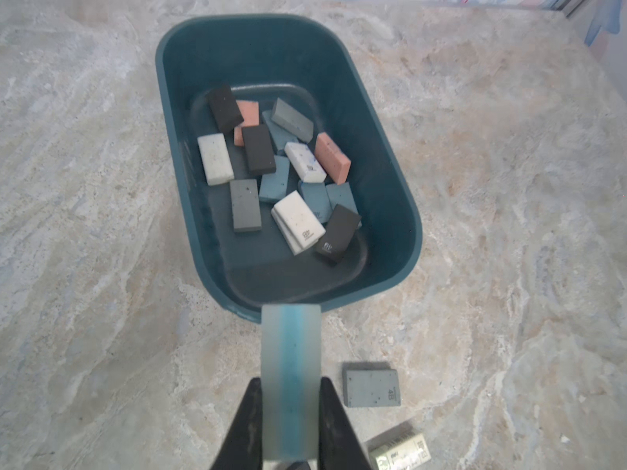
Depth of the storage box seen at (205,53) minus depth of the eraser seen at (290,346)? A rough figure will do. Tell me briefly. It's 0.15m farther away.
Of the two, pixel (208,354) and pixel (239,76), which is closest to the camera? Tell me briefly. Pixel (208,354).
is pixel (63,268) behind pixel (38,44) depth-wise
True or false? False
